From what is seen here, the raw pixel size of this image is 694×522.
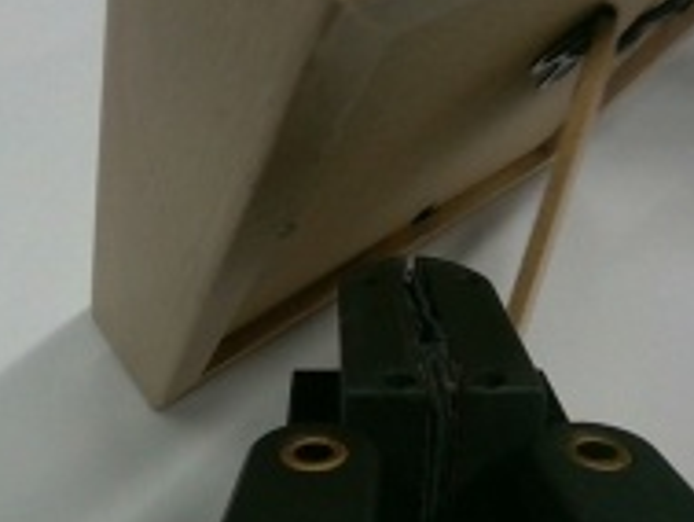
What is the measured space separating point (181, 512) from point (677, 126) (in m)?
0.17

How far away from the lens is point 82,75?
22.1cm

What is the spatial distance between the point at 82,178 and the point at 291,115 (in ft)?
0.46

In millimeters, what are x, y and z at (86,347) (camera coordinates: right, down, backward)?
(-54, 18, -163)

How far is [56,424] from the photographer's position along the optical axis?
15.2 centimetres

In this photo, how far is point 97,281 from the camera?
14.6 cm

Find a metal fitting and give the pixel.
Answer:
(563, 53)

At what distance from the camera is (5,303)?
16.9cm

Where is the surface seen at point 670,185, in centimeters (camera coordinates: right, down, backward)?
(8.2, -1.9, -20.6)

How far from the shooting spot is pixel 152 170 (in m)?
0.10

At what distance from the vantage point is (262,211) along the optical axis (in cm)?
8.7

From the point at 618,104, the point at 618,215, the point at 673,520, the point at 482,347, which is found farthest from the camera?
the point at 618,104

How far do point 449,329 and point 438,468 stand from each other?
0.056 feet

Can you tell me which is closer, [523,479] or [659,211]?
[523,479]

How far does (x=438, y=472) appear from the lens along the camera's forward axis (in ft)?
0.26

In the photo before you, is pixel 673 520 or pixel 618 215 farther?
pixel 618 215

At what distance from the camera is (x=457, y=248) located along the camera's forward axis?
0.19m

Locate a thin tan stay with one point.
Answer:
(556, 192)
